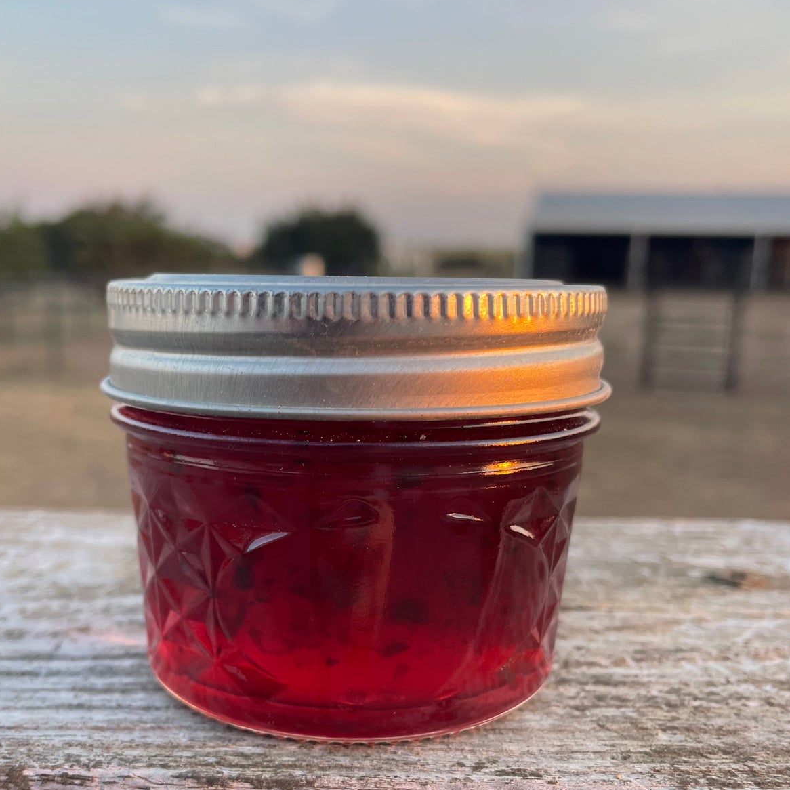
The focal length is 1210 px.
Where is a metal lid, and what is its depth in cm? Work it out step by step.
Position in the image: (353, 345)
Edges: (114, 341), (599, 349)
Span in the image = √((599 - 114)² + (349 - 341)²) = 485 px
True span ≈ 6.7 cm
Distance from the camera = focal length × true span / span in the image = 1210 × 6.7 / 485 = 16.7 cm
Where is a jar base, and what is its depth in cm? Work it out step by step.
Position in the image: (349, 739)
Edges: (153, 676), (525, 704)
Span in the image = √((525 - 153)² + (704 - 676)²) = 373 px
True span ≈ 5.8 cm
Distance from the camera = focal length × true span / span in the image = 1210 × 5.8 / 373 = 18.8 cm
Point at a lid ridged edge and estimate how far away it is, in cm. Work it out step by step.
Position in the image: (363, 301)
Edges: (109, 301), (602, 305)
Span in the image = √((602 - 109)² + (305 - 301)²) = 493 px
True span ≈ 6.8 cm
Distance from the camera = focal length × true span / span in the image = 1210 × 6.8 / 493 = 16.7 cm
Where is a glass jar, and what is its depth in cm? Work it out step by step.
Position in the image: (354, 492)
Edges: (335, 739), (370, 281)
Span in the image = √((370 - 335)² + (739 - 281)²) = 459 px
True span ≈ 6.6 cm
Distance from the camera = focal length × true span / span in the image = 1210 × 6.6 / 459 = 17.4 cm
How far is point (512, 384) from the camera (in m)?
0.172
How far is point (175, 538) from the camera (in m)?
0.186
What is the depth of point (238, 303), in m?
0.167
